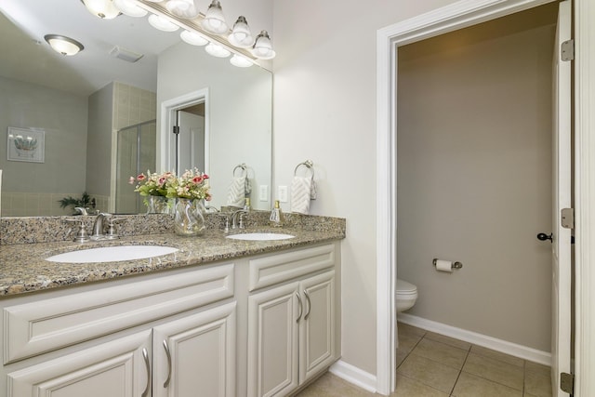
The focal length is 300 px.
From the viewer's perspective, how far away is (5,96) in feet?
3.84

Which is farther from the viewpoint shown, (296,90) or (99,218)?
(296,90)

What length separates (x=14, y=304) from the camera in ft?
2.33

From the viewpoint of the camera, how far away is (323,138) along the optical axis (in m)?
1.86

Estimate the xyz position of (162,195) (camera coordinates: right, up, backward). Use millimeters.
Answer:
(-698, 14, -1553)

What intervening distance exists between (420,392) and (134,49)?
92.3 inches

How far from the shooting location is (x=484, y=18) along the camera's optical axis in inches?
54.2

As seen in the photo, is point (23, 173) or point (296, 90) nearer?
point (23, 173)

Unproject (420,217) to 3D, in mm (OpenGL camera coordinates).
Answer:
(1019, -154, -2488)

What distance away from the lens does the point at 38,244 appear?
1.19 meters

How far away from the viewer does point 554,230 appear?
4.75 feet

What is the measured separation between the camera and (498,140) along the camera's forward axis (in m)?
2.11

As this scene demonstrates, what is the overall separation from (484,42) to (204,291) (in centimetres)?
247

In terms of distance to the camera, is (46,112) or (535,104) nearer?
(46,112)

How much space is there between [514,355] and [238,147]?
2328 millimetres

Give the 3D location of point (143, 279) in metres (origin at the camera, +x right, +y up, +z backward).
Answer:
(-0.47, -0.25, -0.92)

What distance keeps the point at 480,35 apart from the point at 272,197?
186cm

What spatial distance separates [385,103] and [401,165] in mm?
1111

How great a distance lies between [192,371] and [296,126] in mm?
1491

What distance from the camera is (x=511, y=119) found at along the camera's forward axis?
2.06 m

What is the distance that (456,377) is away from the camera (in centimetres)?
177
